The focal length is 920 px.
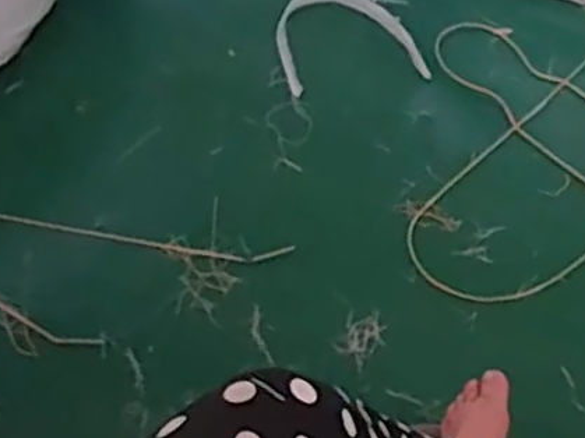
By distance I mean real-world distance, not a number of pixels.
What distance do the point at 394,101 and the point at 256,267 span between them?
39.3 cm

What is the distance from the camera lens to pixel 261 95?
161.2cm

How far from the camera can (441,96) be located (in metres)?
1.578

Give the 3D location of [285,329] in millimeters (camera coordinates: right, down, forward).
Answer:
(-9, 163, 1372)

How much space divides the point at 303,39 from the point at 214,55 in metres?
0.162

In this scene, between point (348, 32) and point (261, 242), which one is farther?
point (348, 32)

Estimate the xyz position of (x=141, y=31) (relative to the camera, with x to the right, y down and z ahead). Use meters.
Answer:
(-0.271, -0.342, 1.694)

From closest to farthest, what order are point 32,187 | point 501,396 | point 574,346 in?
point 501,396 → point 574,346 → point 32,187

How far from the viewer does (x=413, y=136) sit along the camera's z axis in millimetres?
1533

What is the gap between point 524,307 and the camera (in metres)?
1.362

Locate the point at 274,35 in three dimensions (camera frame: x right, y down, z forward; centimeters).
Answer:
(-3.2, -33.4, 167.2)

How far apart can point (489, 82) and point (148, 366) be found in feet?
2.423

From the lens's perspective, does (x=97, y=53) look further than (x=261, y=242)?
Yes

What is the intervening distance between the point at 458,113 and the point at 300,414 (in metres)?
1.083

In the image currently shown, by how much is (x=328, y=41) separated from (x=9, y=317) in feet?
2.327

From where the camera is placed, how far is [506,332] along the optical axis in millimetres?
1347

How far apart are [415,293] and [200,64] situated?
583 mm

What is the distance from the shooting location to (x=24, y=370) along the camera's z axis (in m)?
1.430

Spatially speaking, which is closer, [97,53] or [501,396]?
[501,396]

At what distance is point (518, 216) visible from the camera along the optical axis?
1437 mm

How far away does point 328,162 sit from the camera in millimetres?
1532

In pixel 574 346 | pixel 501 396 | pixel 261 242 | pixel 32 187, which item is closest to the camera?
pixel 501 396

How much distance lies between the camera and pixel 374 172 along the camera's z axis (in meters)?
1.510
